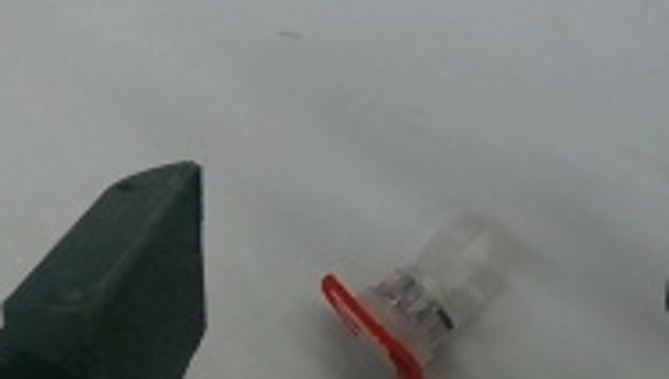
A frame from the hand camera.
- How much distance separates the camera from the point at (209, 216)? Use centimeters.
- 16 centimetres
- From where this photo was taken, how far away is the red cap at (377, 337)? Use centimeters.
- 13 centimetres
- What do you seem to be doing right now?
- I seem to be lining up my gripper with a small object on a pale surface, perhaps to pick it up, though one still photo can't confirm that.
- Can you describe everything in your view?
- A small translucent object with a flat red piece at one end lies on a plain, pale grey surface. A dark, angular gripper finger comes in from the lower left, and a sliver of something dark shows at the right edge. The picture is rather blurry, and the rest of the surface looks mostly bare.
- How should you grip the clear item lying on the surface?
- Close your jaws gently around its see-through body, since it may be thin or easy to crush.
